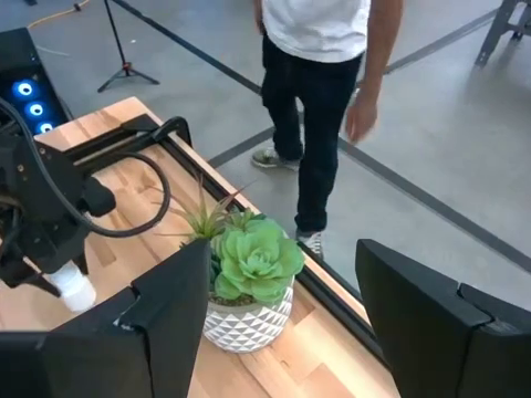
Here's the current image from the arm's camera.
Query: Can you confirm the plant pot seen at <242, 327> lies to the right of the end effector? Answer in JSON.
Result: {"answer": false}
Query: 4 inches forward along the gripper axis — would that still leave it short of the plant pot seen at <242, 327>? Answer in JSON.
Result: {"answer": true}
